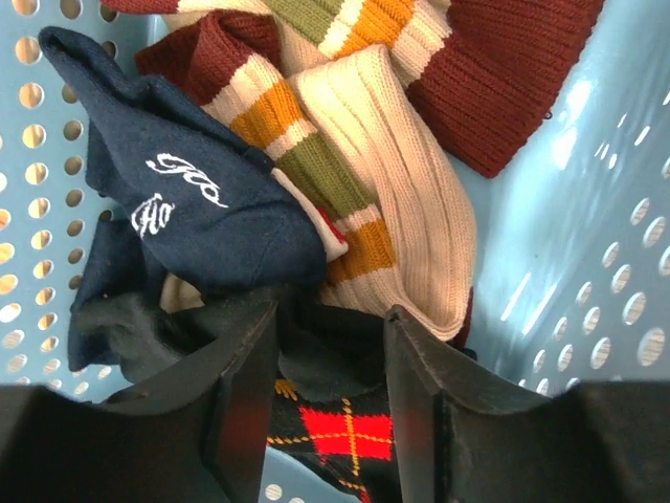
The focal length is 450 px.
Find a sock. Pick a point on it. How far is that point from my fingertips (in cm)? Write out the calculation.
Where the fingertips would meet: pixel (328, 312), depth ≈ 14.9 cm
Sock: pixel (357, 107), depth ≈ 14.0 cm
Forward = object depth - fingertip depth = 14.0 - 14.9 = -0.9 cm
Right of the fingertips ≈ 0.9 cm
Down from the fingertips ≈ -6.4 cm
Straight-line distance = sqrt(forward^2 + right^2 + down^2) = sqrt((-0.9)^2 + 0.9^2 + (-6.4)^2) = 6.5 cm
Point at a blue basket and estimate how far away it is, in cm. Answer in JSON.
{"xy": [631, 267], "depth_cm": 11.7}
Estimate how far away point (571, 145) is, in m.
0.144
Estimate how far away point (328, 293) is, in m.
0.168
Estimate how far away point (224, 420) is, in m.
0.073
